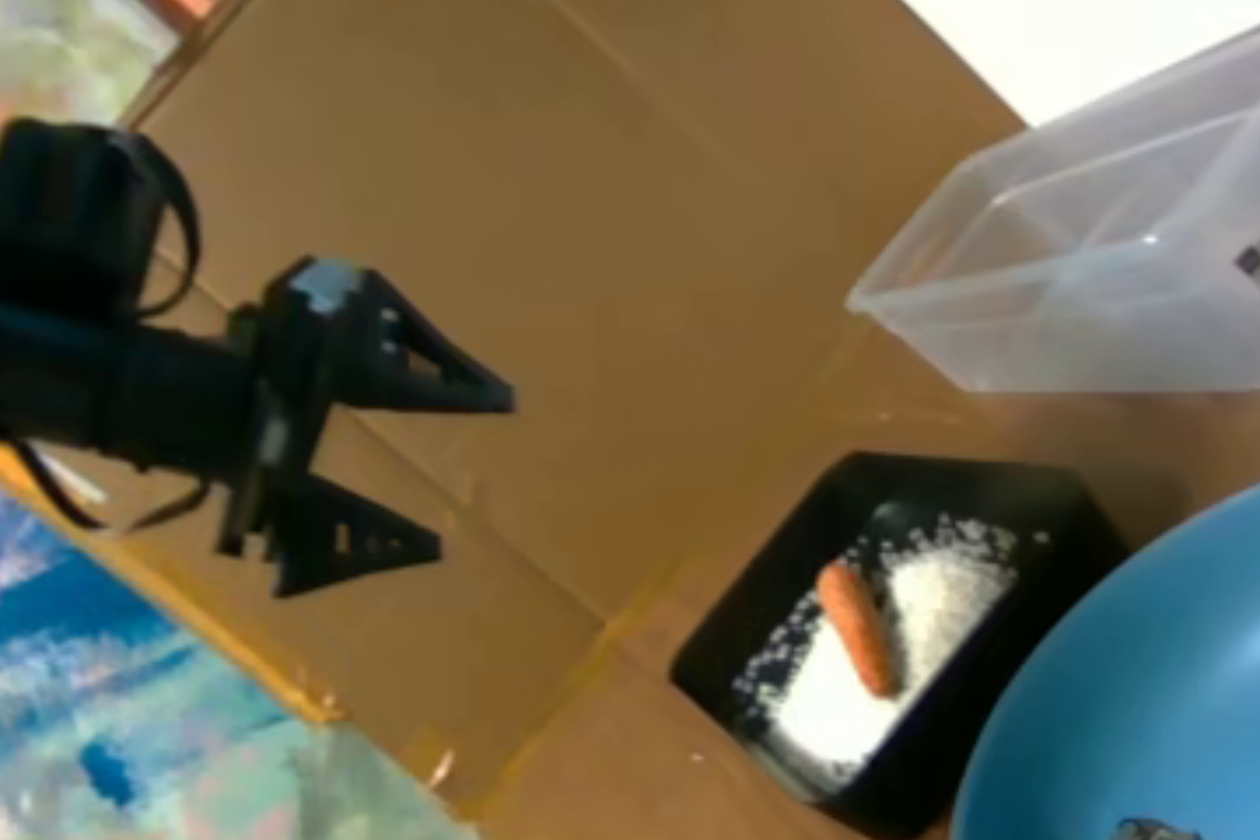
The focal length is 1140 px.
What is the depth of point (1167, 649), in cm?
38.3
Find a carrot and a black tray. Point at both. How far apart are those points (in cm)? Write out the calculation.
Carrot: pixel (845, 596), depth ~ 62.0 cm
Black tray: pixel (883, 491), depth ~ 70.3 cm
Gap in the image plane ~ 7.6 cm
Depth gap = 70.3 - 62.0 = 8.3 cm
Total distance = sqrt(gap in the image plane**2 + depth gap**2) = sqrt(7.6**2 + 8.3**2) = 11.3 cm
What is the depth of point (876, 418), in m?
0.848
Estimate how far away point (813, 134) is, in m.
1.016
